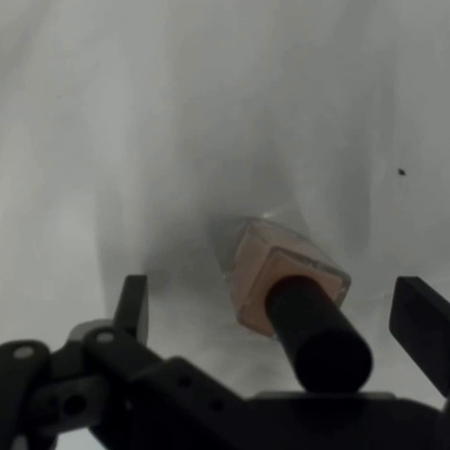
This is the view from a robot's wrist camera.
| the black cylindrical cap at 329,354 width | 16 millimetres. |
